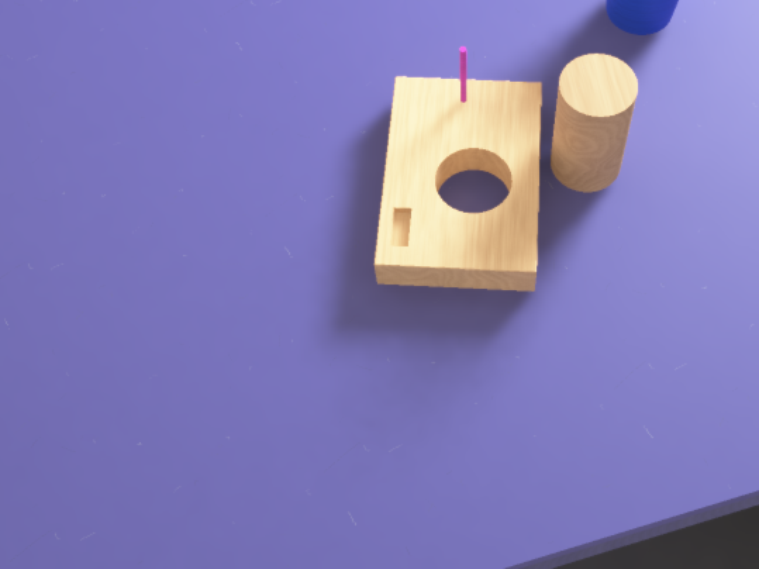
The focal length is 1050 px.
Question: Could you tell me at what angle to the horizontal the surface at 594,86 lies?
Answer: 0°.

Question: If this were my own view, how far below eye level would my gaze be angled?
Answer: 63°.

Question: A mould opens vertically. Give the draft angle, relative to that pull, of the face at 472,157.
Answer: 0°.

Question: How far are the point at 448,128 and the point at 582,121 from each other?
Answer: 9.6 centimeters.

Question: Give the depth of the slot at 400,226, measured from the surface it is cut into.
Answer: 0.6 centimeters.

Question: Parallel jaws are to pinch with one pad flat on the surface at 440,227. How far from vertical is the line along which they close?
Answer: 0°.

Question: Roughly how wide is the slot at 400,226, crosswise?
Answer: 1.1 centimeters.

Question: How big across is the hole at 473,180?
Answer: 4.7 centimeters.

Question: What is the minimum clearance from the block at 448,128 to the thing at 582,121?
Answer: 0.8 centimeters.

